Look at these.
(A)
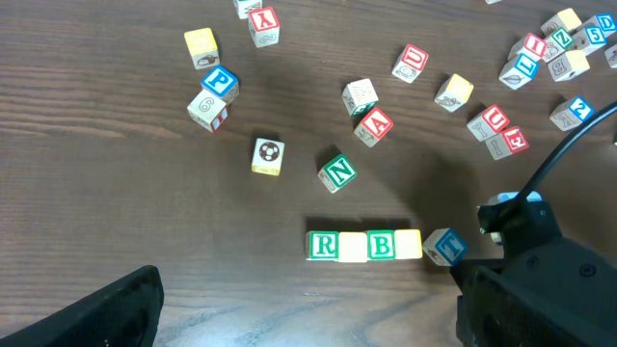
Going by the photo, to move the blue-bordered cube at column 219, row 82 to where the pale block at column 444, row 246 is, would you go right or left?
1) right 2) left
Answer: 1
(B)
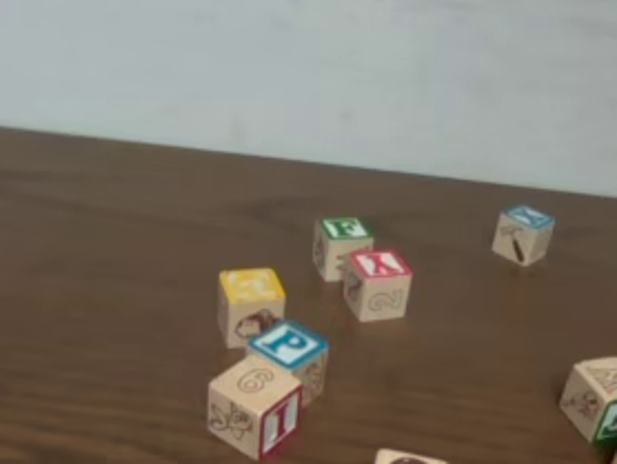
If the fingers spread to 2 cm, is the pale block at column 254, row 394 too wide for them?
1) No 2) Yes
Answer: 2
